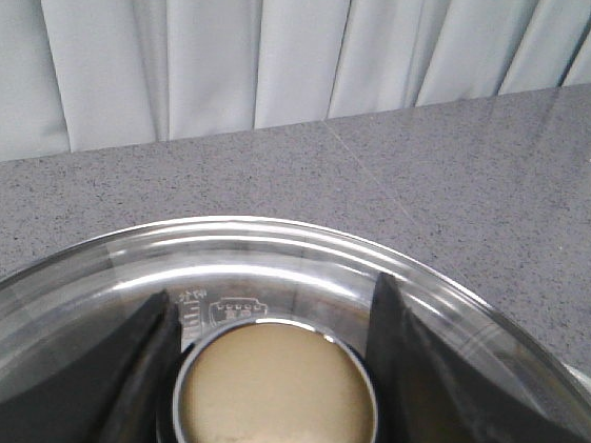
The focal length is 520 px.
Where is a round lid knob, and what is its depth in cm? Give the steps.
Pixel: (276, 398)
Opposite edges: (173, 417), (374, 395)
Span in pixels = √((374 - 173)² + (417 - 395)²) = 202 px
Actual span ≈ 3.8 cm
Distance from the camera = focal length × actual span / span in pixels = 520 × 3.8 / 202 = 9.8 cm
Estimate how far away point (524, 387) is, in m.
0.16
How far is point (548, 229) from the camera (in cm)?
48.6
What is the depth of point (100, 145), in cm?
51.4
